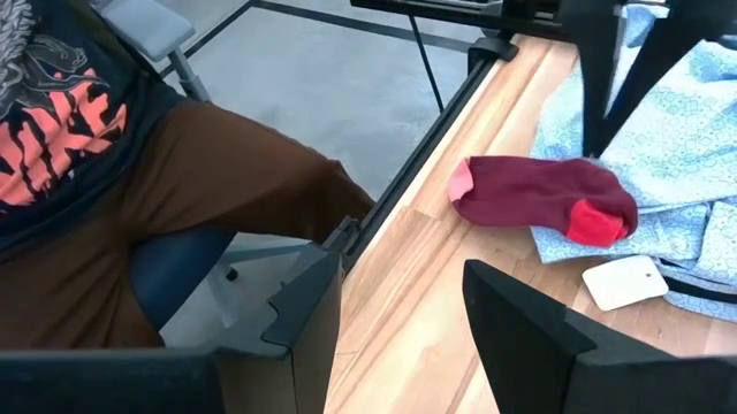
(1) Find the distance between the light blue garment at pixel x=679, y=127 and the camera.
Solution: roughly 30.4 centimeters
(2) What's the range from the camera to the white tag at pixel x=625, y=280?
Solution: roughly 29.3 centimeters
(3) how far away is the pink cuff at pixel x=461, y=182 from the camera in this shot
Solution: roughly 35.8 centimeters
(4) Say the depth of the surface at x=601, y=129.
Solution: roughly 20.1 centimeters
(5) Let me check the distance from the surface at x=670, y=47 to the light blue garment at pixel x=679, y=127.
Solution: roughly 18.3 centimeters
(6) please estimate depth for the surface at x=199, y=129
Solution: roughly 67.3 centimeters
